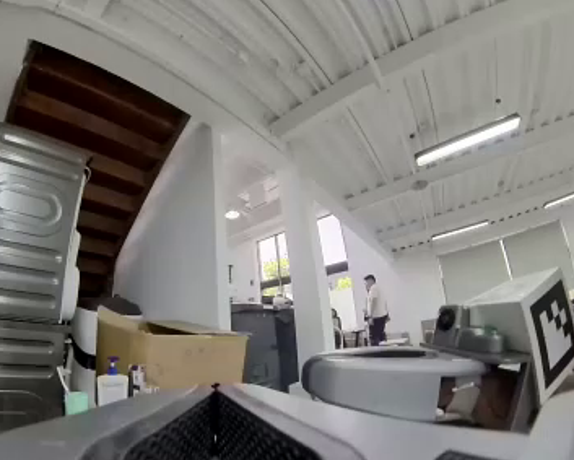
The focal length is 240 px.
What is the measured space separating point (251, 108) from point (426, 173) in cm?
258.1

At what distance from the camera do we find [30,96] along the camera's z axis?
39.29 inches

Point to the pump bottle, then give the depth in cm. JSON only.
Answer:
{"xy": [113, 384], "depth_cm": 49.0}

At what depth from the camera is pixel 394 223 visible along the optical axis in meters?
5.231

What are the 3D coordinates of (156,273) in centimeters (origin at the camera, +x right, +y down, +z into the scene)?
(-102.7, 34.6, 174.1)

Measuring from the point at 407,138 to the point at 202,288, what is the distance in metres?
2.579

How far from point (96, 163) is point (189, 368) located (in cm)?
178.2

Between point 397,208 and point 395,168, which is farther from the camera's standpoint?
point 397,208

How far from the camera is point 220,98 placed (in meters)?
1.731

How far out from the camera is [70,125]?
4.200ft

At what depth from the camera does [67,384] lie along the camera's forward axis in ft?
1.850

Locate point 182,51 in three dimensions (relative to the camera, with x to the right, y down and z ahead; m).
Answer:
(-0.649, -1.310, 1.461)

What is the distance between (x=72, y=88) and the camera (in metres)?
1.170

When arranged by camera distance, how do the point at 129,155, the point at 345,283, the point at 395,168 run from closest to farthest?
the point at 129,155 → the point at 395,168 → the point at 345,283

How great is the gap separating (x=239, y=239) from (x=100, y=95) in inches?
128.84

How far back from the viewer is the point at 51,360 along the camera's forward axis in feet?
1.785

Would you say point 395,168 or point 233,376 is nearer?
point 233,376

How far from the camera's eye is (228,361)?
0.965 meters
